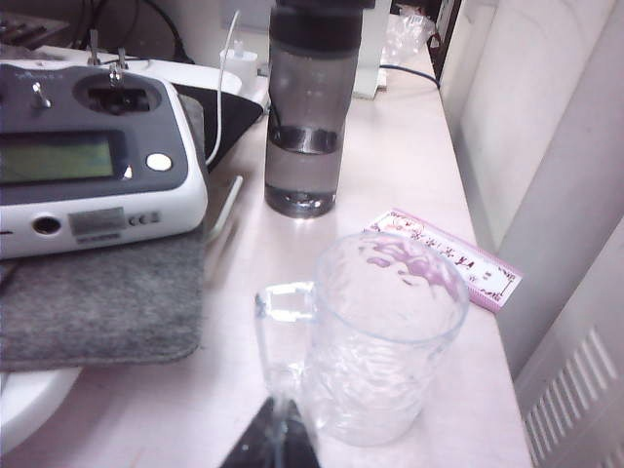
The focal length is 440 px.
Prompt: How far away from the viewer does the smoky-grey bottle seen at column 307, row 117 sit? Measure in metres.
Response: 0.356

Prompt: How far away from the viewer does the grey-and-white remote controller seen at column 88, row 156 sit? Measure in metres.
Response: 0.250

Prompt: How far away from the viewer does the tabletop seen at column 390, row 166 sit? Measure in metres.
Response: 0.509

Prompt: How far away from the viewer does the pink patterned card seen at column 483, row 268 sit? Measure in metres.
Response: 0.375

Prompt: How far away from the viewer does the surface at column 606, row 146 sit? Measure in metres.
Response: 0.360

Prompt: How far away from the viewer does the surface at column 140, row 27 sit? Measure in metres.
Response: 0.583

